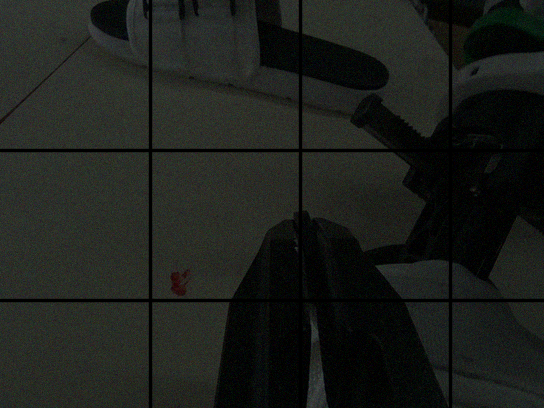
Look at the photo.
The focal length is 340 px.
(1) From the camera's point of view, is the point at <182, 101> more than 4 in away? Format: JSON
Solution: {"result": true}
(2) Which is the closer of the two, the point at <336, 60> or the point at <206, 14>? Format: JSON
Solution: {"result": "point at <206, 14>"}
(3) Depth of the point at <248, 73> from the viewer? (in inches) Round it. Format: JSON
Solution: {"result_in": 11}
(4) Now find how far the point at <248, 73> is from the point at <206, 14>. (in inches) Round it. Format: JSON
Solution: {"result_in": 2}
